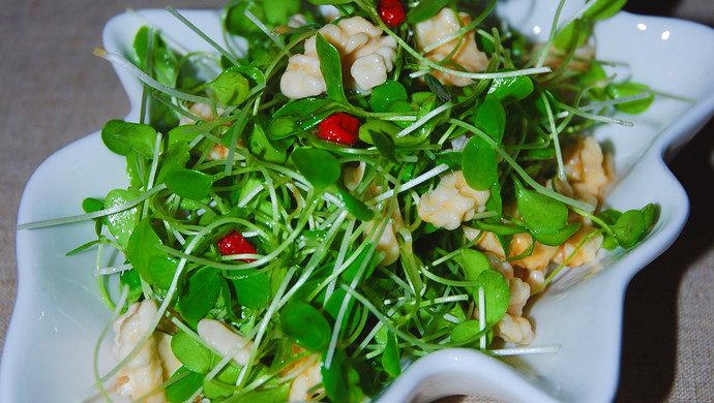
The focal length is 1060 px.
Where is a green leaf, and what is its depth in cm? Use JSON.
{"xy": [150, 256], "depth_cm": 25.2}
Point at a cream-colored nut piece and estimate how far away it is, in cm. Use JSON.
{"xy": [353, 55], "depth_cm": 26.6}
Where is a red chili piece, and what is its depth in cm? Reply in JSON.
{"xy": [339, 128], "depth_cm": 25.5}
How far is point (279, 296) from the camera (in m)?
0.24
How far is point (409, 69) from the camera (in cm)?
27.6
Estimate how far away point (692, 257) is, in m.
0.32
